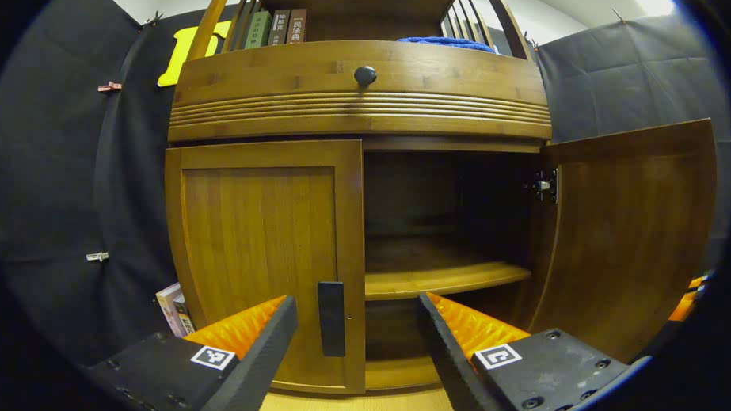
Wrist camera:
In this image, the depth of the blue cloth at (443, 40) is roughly 13.7 inches.
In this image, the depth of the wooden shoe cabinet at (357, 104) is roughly 11.1 inches.
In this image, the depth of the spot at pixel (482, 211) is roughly 20.7 inches.
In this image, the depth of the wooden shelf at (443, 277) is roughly 14.3 inches.
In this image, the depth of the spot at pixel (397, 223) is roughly 27.1 inches.
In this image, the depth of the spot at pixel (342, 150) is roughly 11.4 inches.
